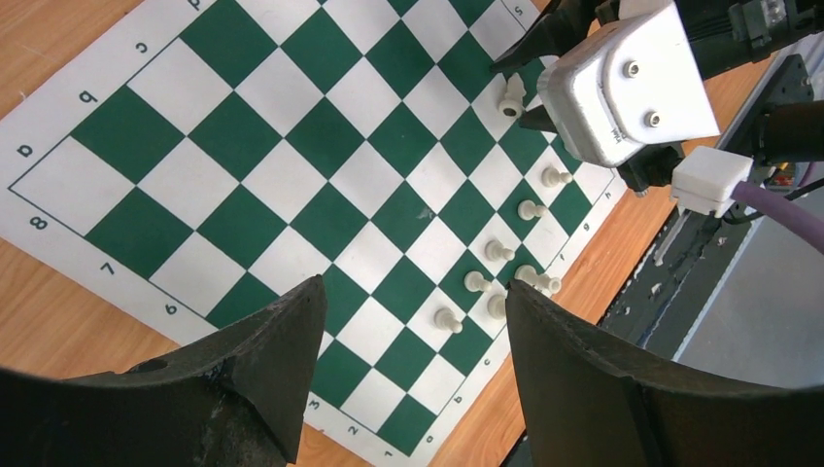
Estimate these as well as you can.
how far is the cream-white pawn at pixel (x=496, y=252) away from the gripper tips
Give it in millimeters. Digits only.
182
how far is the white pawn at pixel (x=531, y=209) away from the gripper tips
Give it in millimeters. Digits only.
205
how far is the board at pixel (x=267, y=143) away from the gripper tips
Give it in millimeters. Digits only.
152
